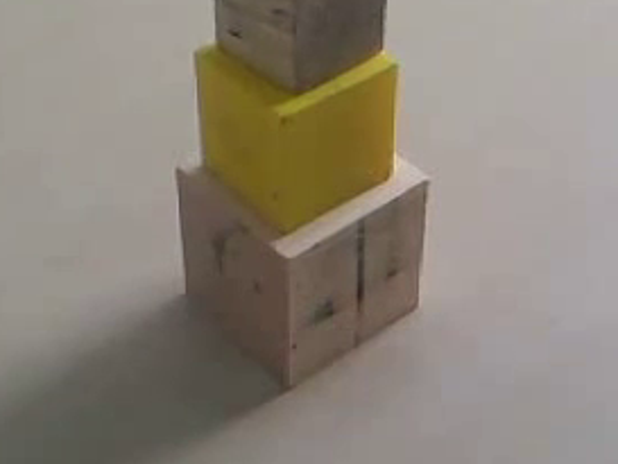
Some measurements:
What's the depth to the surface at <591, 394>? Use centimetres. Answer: Roughly 49.3 cm from the viewpoint.
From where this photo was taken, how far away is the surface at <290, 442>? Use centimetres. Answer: Roughly 47.5 cm.
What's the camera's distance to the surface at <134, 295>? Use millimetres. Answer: 537 mm or so.
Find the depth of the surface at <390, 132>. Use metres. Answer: About 0.461 m from the camera.
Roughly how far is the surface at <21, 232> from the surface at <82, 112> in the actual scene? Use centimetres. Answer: Approximately 10.5 cm.
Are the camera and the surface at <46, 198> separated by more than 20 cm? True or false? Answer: true
